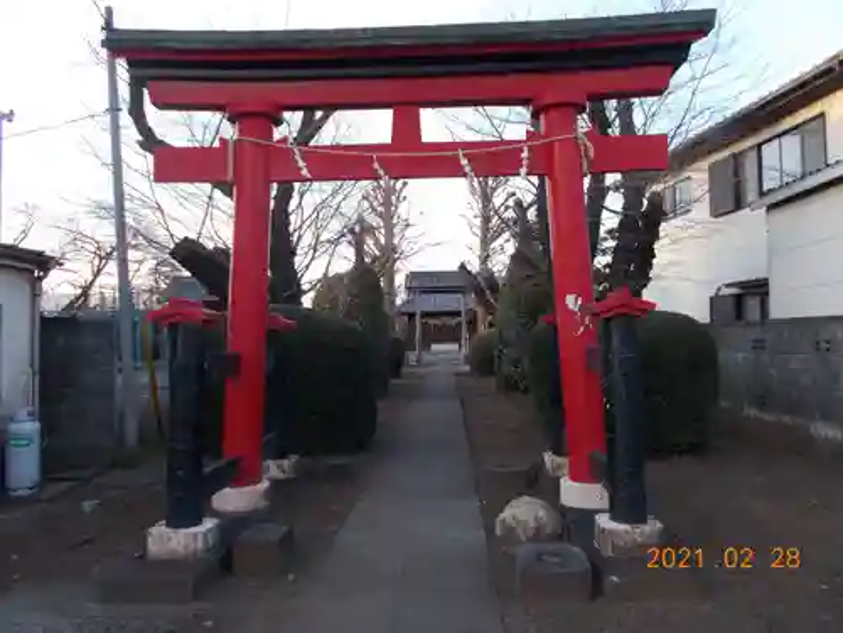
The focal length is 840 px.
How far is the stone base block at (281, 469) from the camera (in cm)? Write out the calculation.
Opposite edges: (263, 471), (297, 466)
Physical size: about 37.1 cm
Size in pixels = sqrt((297 - 263)^2 + (471 - 466)^2) = 34 px
Depth = focal length * physical size / size in pixels = 840 * 37.1 / 34 = 916.6 cm
